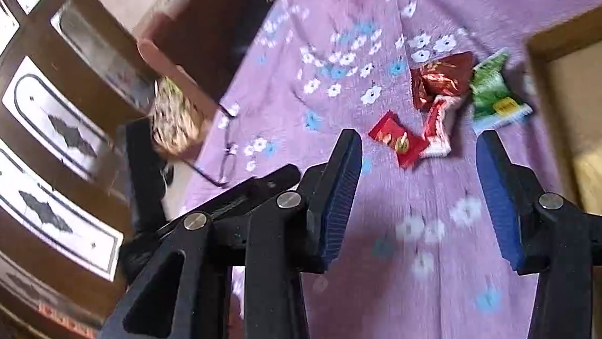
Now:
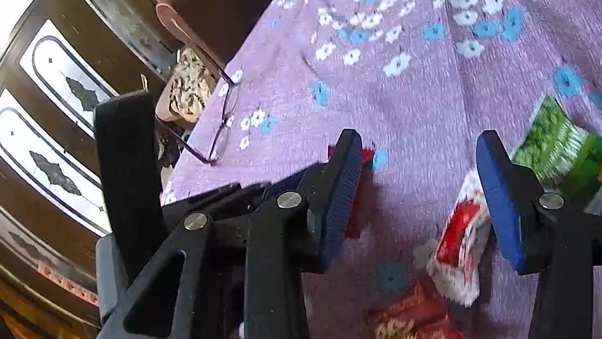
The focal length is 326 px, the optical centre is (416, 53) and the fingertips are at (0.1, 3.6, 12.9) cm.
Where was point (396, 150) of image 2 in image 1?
[377, 160]
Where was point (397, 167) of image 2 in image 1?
[379, 172]
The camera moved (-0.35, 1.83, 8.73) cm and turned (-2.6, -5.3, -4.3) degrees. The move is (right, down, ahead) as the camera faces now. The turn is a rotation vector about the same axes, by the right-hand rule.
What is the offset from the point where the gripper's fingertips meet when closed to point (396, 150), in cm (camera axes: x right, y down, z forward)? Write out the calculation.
Match in image 1: (377, 160)
Lens distortion: too large to triangulate
Estimated depth ≈ 22.6 cm
Right of the camera ≈ -1.4 cm
Down from the camera ≈ 6.9 cm
From the fingertips = (right, down, depth) − fingertips = (-1.4, 6.9, 22.6) − (0.1, 3.6, 12.9) = (-1.5, 3.3, 9.7) cm
If I closed now, would that point be between the fingertips? no
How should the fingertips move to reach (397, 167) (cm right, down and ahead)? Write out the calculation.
Match in image 1: (379, 172)
Lens distortion: too large to triangulate
Estimated depth ≈ 21.7 cm
Right of the camera ≈ -1.3 cm
Down from the camera ≈ 7.9 cm
From the fingertips = (right, down, depth) − fingertips = (-1.3, 7.9, 21.7) − (0.1, 3.6, 12.9) = (-1.4, 4.3, 8.8) cm
If I closed now, would that point be between the fingertips? no
